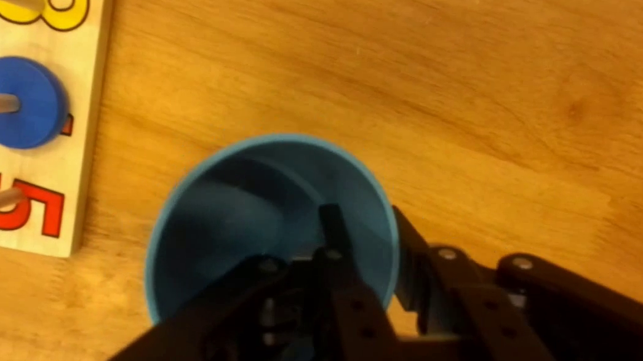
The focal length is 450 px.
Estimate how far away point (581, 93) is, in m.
0.213
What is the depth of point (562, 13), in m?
0.207
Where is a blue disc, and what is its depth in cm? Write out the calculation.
Pixel: (15, 75)
Edge pixels: (14, 56), (24, 148)
Size in the image = sqrt((24 - 14)^2 + (148 - 56)^2) = 93 px
Physical size: about 3.9 cm
Distance = focal length * physical size / size in the image = 450 * 3.9 / 93 = 18.9 cm
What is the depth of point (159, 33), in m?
0.207
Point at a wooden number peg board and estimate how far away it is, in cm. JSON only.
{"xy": [50, 31], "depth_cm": 19.7}
